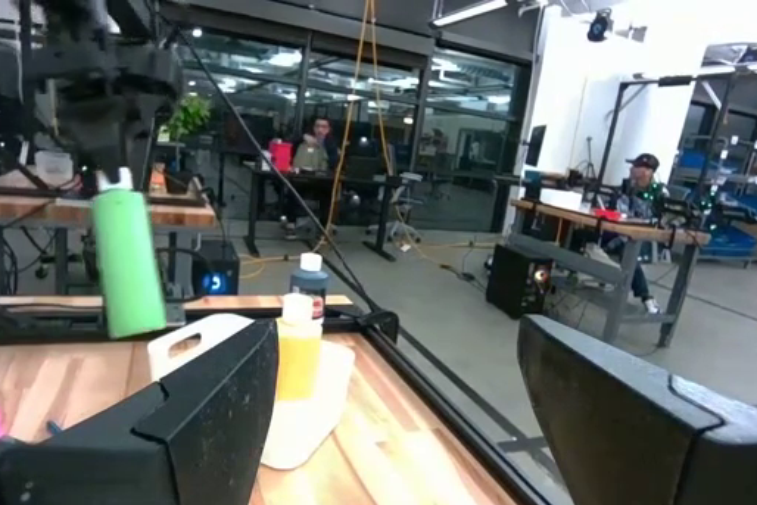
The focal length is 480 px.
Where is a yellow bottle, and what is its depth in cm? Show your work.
Position in the image: (299, 329)
Endpoints: (298, 400), (300, 294)
Span in the image = √((300 − 298)² + (400 − 294)²) = 106 px
Actual span ≈ 9.8 cm
Distance from the camera = focal length × actual span ÷ span in the image = 480 × 9.8 ÷ 106 = 44.4 cm
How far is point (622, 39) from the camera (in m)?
4.748
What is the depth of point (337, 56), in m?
4.915
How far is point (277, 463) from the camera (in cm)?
45.9
